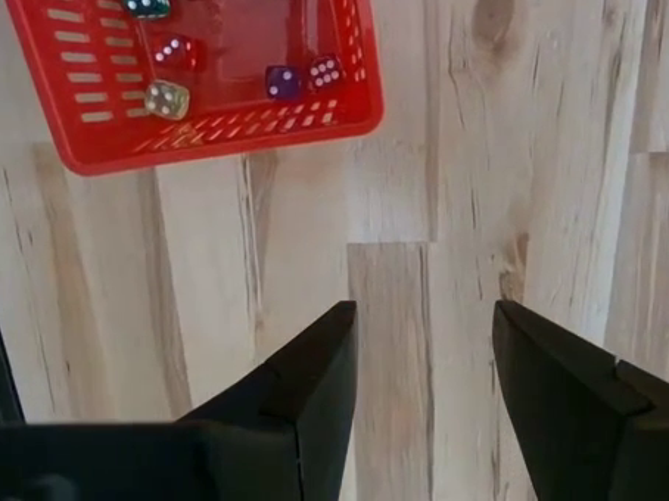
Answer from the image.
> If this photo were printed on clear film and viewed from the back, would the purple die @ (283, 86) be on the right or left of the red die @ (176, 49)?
left
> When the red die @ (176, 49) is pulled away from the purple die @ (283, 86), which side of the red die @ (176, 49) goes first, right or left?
left
